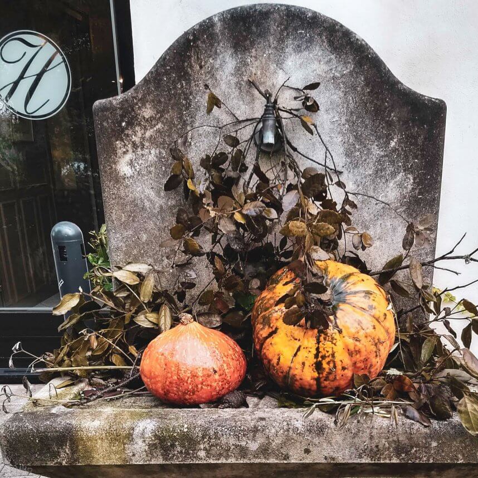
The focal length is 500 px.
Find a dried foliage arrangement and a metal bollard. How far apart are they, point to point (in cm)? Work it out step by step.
Dried foliage arrangement: at (256, 252), depth ≈ 106.6 cm
Metal bollard: at (69, 258), depth ≈ 138.6 cm
Offset across the image ≈ 53.3 cm
Depth offset = 138.6 − 106.6 = 32.0 cm
Straight-line distance = √(offset across the image² + depth offset²) = √(53.3² + 32.0²) = 62.2 cm
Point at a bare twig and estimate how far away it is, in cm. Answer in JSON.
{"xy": [464, 257], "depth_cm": 98.9}
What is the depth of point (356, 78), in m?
1.07
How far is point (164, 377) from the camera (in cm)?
85.8
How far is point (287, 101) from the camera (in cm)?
108.1
